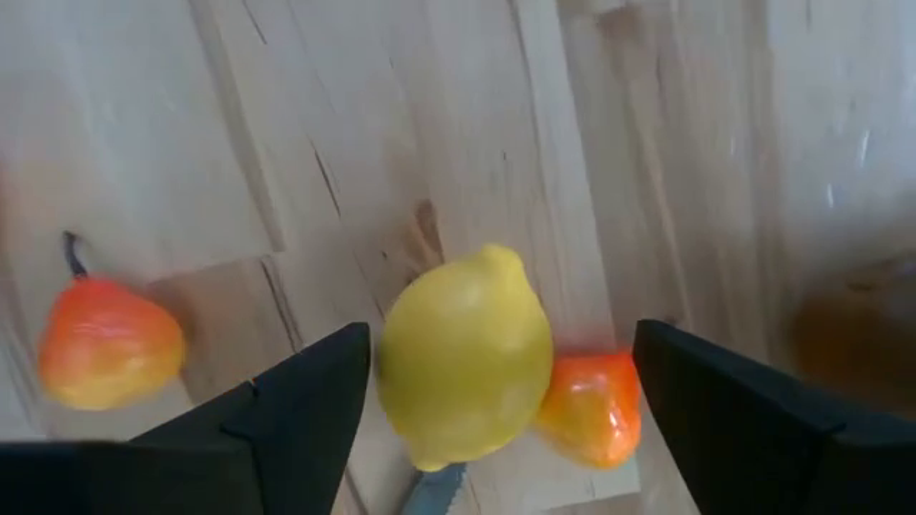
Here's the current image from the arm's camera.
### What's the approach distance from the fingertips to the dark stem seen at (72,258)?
Roughly 3.2cm ahead of the tips.

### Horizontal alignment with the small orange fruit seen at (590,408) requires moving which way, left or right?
Easy: right.

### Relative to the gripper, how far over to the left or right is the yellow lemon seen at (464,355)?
Around 1.1cm left.

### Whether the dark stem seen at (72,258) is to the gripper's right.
nope

